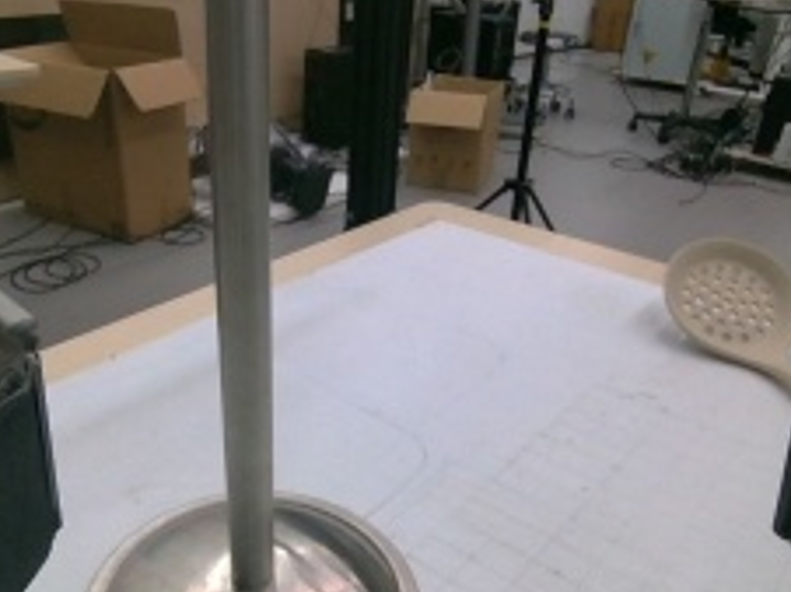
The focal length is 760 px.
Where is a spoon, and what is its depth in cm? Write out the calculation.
Location: (733, 299)
Edge pixels: (718, 354), (767, 253)
Apparent size = sqrt((767 - 718)^2 + (354 - 253)^2) = 112 px
Actual size: about 8.7 cm
Depth = focal length * actual size / apparent size = 760 * 8.7 / 112 = 59.0 cm
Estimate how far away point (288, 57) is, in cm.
329.2
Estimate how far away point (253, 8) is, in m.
0.22
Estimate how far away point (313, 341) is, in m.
0.56
